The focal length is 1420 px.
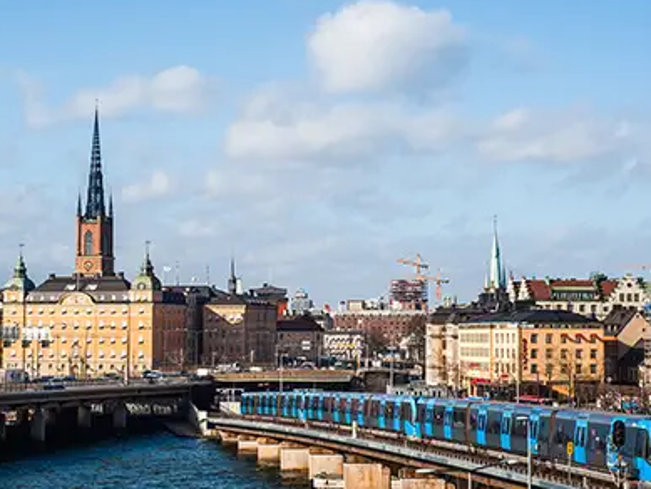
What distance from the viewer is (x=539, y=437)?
75274 millimetres

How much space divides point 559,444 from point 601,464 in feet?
17.2

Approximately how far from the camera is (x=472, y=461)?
79045mm

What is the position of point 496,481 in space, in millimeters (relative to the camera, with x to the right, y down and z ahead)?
(8693, 12088, 73068)

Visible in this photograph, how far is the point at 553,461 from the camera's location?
7266 cm

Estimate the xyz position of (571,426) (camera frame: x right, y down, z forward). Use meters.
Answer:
(12.20, 9.02, 71.32)

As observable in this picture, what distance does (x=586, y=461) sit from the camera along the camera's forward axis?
6940 cm

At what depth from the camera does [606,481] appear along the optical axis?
65029 millimetres

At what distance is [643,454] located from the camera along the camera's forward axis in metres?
63.3

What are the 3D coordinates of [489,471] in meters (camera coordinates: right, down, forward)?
(8.47, 11.73, 74.06)

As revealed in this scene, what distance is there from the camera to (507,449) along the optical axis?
262ft

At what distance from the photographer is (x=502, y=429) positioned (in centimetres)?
8065

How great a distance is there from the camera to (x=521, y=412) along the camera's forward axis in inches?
3103
